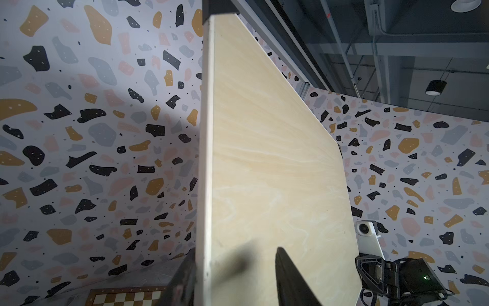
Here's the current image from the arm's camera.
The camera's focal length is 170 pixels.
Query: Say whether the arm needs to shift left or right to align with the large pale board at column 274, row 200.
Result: right
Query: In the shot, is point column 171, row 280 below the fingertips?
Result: yes
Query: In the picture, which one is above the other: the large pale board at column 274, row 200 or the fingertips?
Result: the large pale board at column 274, row 200
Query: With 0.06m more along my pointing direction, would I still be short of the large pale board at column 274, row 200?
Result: no
